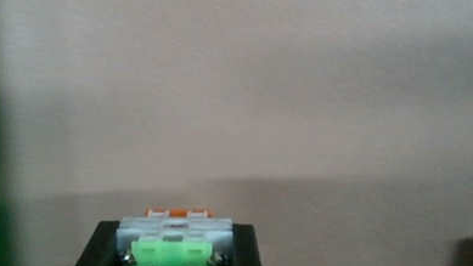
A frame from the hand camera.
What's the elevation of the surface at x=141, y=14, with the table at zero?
It's 0.0 cm up.
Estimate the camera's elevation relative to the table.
It's 21.4 cm up.
